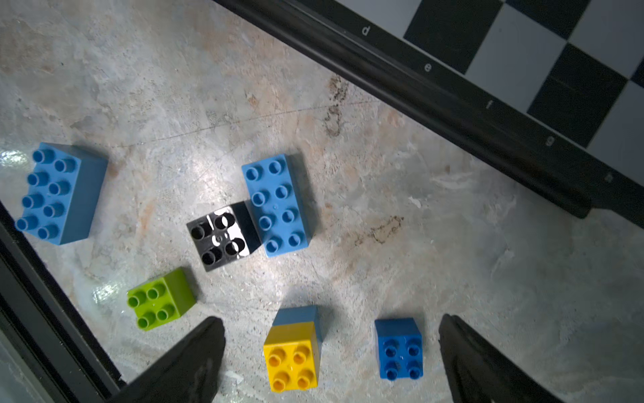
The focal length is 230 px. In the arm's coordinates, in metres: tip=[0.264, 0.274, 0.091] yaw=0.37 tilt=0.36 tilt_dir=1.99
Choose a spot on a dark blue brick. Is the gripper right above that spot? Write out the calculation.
Dark blue brick: pixel (400, 348)
Where the gripper would land: (331, 256)
Gap right in the image ≈ 0.052 m
Gap up in the image ≈ -0.060 m
Image right, in the arm's axes = (cos(yaw), sin(yaw)) = (cos(0.37), sin(0.37)) = (0.932, 0.362)
Image up, in the arm's axes = (-sin(yaw), cos(yaw)) = (-0.362, 0.932)
Move = gap right · image right + gap up · image up = 0.052 · (0.932, 0.362) + (-0.060) · (-0.362, 0.932) = (0.070, -0.037) m
Goal = tip + move = (0.264, 0.274) + (0.070, -0.037) = (0.334, 0.237) m
Length of the move = √(0.070² + (-0.037)²) = 0.079 m
Lined up (within 0.02 m)? 0.079 ≥ 0.02, so no
